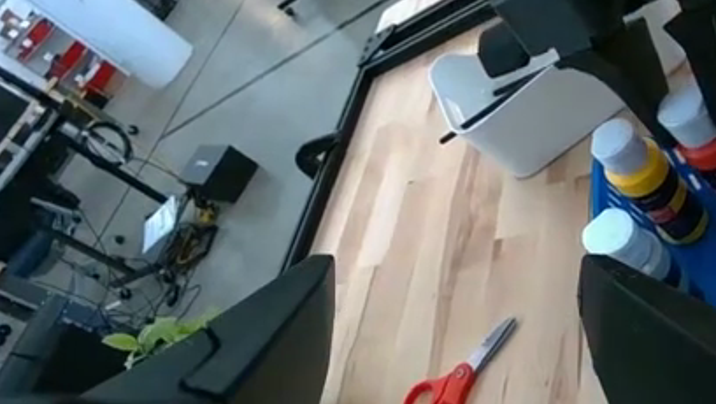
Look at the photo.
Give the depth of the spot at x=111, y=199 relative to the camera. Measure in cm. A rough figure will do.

~454 centimeters

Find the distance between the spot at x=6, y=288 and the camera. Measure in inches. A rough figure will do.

~126 inches

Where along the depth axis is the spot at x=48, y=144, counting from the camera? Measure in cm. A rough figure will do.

~341 centimeters

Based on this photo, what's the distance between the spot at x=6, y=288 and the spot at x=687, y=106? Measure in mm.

~3591 millimeters

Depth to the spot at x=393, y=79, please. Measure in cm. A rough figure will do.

~78 centimeters

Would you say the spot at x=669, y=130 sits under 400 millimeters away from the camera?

Yes

